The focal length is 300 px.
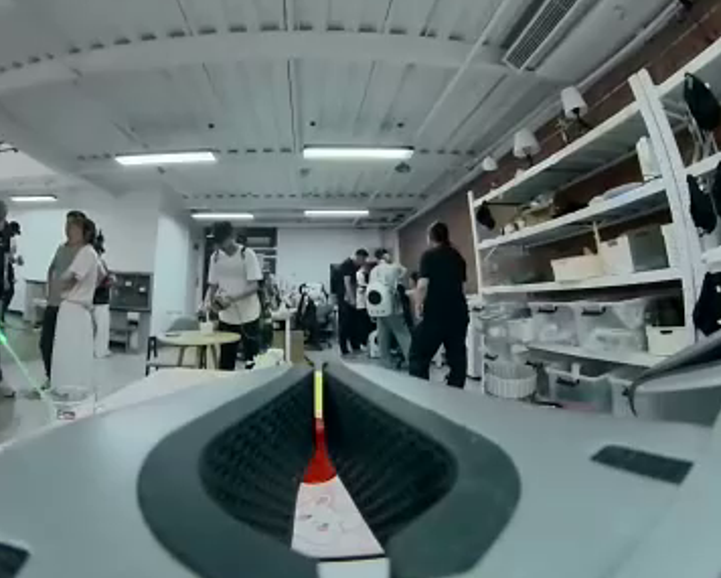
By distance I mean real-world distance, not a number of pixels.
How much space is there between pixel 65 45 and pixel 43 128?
1809 mm

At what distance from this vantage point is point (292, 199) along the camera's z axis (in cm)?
525.1

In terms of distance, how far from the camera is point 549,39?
1540 millimetres

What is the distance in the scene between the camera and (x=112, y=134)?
2.67m

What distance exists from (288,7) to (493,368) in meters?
3.02

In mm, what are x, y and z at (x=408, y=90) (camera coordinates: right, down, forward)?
(515, -1874, 2553)

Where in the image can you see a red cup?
(314, 461)

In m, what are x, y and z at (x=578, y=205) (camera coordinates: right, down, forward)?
(1.520, -0.497, 1.885)

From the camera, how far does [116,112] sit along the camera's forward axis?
227.8cm

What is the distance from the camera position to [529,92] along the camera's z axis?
2.59m

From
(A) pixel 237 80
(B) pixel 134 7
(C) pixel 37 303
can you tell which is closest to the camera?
(B) pixel 134 7

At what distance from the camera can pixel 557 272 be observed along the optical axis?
1985 mm

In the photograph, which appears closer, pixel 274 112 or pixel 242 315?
pixel 242 315

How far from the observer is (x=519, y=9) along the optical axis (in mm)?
1539

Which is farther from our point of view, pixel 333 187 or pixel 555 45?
pixel 333 187

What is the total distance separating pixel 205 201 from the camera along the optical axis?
4.94m

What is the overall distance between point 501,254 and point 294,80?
105.76 inches

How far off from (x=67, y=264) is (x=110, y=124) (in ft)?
6.16
